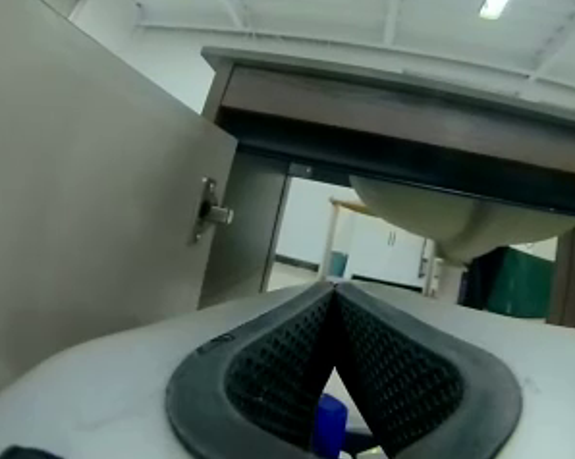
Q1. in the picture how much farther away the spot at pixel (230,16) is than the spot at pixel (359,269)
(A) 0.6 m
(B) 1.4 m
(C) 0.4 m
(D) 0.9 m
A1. (A) 0.6 m

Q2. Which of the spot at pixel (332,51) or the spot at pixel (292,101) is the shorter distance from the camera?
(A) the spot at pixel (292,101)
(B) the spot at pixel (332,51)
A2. (A) the spot at pixel (292,101)

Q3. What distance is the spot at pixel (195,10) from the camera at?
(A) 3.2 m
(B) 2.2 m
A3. (A) 3.2 m

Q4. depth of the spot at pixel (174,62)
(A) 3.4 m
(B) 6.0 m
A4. (A) 3.4 m

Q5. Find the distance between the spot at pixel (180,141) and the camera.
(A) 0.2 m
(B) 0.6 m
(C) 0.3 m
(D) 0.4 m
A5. (A) 0.2 m

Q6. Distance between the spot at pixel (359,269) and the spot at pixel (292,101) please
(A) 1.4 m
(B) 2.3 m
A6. (B) 2.3 m

